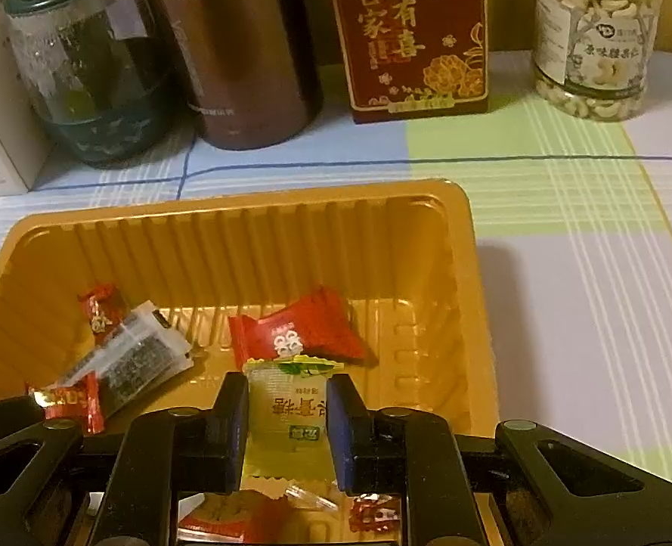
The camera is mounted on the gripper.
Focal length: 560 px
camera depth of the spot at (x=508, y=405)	271mm.
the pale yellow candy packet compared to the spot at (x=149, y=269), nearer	The pale yellow candy packet.
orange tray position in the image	(x=462, y=274)
